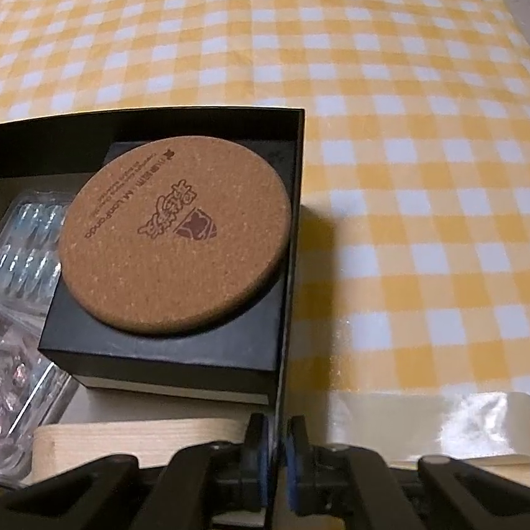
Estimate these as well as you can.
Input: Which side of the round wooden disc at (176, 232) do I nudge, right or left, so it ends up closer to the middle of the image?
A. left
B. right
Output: A
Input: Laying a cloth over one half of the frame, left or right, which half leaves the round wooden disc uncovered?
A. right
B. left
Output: A
